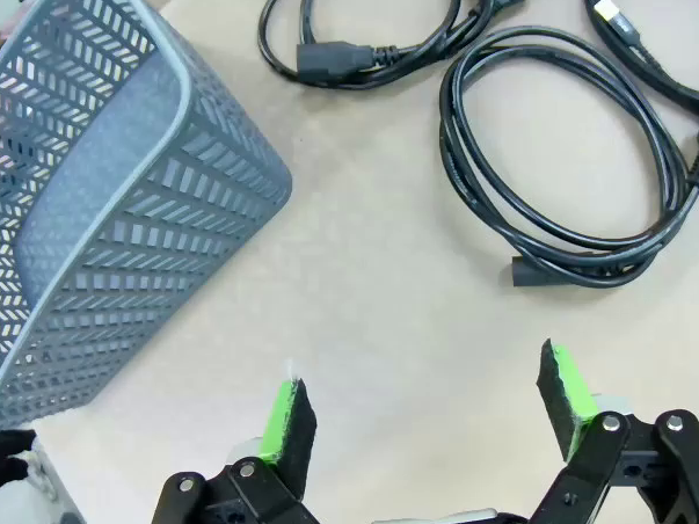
Query: What's the distance to the point at column 8, row 324 from the camera position in cm?
Result: 29.4 cm.
Query: Give the depth of the point at column 176, row 16 relative to the camera. Report lengths in cm.
Result: 31.5 cm.
Query: How far from the camera would you say the point at column 75, row 38 is in cm?
Result: 24.6 cm.
Query: What's the distance between the point at column 373, row 397 and the point at column 176, row 16 in cm?
Result: 35.6 cm.
Query: From where this photo was taken, how far away is the point at column 373, row 397 in cm?
Result: 23.8 cm.
Query: What is the true 3D distance from the point at column 217, row 455 to the point at column 8, row 324 in cm?
Result: 23.8 cm.
Query: Which has the larger depth value, the point at column 682, row 212 or the point at column 217, row 455?
Result: The point at column 217, row 455.
Query: How far apart, point to point, are the point at column 682, row 212 and the point at column 75, row 38 in cm?
Result: 42.7 cm.
